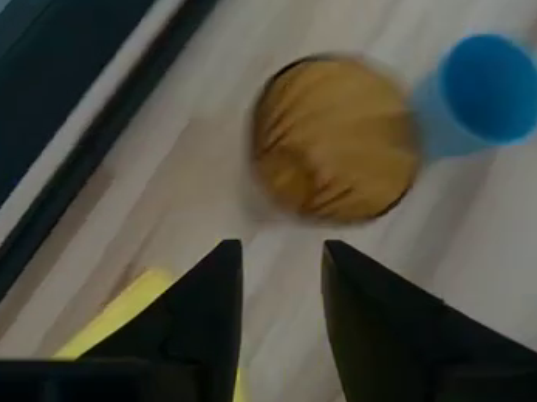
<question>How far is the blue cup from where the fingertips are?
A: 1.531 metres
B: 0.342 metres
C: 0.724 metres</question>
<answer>B</answer>
